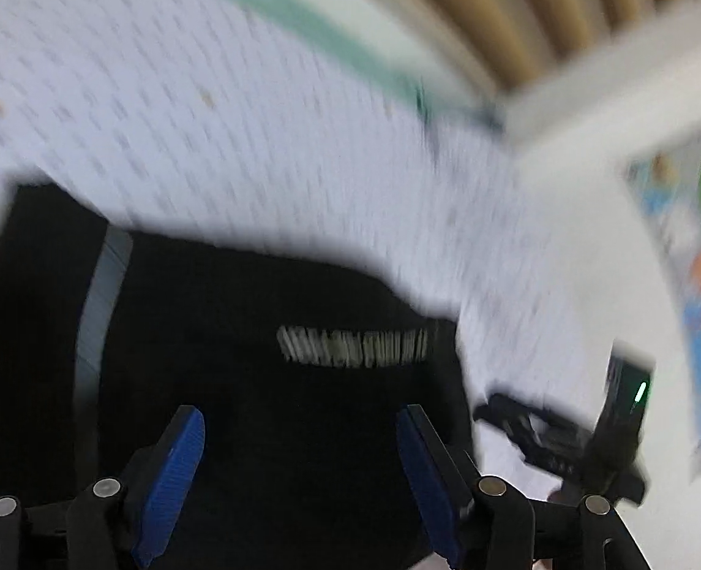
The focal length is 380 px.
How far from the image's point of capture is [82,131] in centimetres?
24.5

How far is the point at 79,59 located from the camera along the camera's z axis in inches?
9.75

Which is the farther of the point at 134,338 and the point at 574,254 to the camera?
the point at 574,254

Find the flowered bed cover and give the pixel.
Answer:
(6, 108)

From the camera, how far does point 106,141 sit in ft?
0.860

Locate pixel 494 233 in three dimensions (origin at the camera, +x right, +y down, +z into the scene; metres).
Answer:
(0.306, -0.110, 0.749)

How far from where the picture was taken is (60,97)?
0.230 meters

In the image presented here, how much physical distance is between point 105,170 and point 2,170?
0.308ft

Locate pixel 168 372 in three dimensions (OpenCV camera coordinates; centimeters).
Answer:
(-12.0, 5.7, 22.3)

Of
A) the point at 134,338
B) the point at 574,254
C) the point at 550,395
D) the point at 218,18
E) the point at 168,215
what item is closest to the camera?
the point at 134,338

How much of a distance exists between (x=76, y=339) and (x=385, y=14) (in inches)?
30.69

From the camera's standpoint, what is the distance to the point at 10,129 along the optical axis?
189 mm

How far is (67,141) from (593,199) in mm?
1159

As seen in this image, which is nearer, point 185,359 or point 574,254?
point 185,359

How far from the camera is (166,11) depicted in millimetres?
347

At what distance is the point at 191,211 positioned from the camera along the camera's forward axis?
0.321 meters

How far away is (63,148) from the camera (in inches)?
8.99

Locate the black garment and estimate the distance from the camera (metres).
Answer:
(251, 383), 0.260 metres

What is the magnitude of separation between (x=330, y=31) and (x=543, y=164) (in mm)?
663
